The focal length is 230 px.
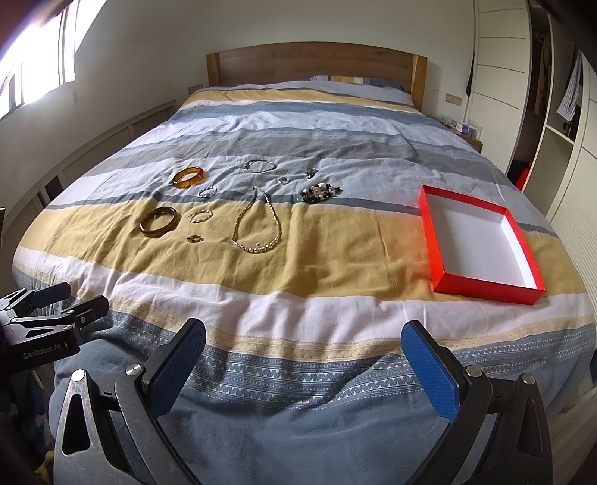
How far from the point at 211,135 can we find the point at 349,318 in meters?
0.756

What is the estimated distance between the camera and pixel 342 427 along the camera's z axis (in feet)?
0.495

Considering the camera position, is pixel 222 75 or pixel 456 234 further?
pixel 222 75

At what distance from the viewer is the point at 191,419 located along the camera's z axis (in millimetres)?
153

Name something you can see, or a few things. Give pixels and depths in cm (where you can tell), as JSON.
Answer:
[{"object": "red box", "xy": [481, 283], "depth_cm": 21.8}, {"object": "necklace", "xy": [257, 227]}]

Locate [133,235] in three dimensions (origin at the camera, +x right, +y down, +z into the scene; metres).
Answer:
(-0.292, -0.033, 0.316)

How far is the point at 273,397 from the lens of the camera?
0.180 m

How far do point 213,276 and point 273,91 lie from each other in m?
1.508

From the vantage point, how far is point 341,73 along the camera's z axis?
4.605ft

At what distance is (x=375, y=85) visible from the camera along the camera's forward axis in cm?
132.7

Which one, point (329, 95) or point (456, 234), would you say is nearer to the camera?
point (456, 234)

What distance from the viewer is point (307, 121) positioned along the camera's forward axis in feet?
2.560

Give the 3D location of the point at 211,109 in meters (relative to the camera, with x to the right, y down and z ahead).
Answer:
(-0.571, -0.902, 1.138)

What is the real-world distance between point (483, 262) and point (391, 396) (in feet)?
0.868

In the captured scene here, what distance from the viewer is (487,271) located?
0.273 meters

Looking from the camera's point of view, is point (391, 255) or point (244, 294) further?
point (391, 255)

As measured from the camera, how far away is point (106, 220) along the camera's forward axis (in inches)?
14.01

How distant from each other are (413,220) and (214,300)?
32.0 cm
